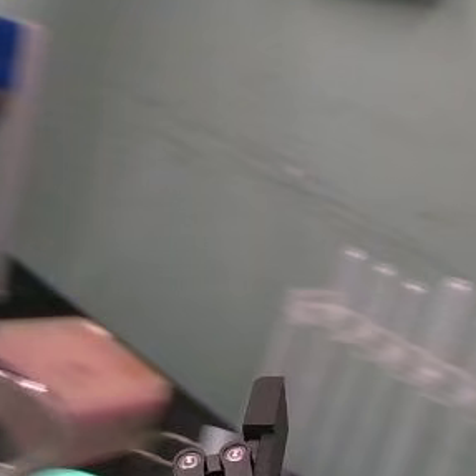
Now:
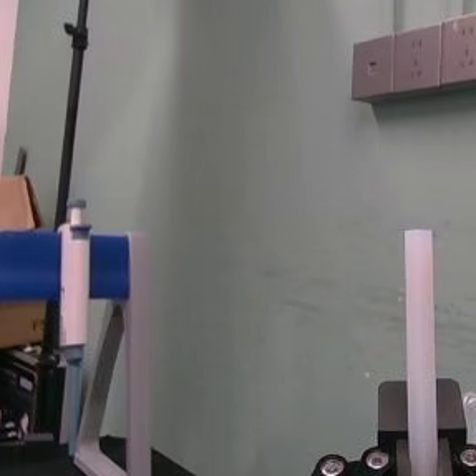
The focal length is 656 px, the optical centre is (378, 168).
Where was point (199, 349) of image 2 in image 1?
[58, 159]
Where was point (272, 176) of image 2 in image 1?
[180, 6]
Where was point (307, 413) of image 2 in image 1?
[162, 246]
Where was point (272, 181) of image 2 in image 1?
[179, 11]
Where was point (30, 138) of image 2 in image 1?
out of view
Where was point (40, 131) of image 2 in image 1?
out of view
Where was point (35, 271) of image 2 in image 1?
out of view
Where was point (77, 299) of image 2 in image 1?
out of view
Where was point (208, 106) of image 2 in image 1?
out of view
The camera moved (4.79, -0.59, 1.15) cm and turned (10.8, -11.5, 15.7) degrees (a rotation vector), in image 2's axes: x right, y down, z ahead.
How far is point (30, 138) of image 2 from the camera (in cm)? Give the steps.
In image 1: out of view, so can't triangulate
Estimated depth ≈ 222.9 cm
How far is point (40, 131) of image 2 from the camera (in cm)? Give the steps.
In image 1: out of view, so can't triangulate
Estimated depth ≈ 216.6 cm
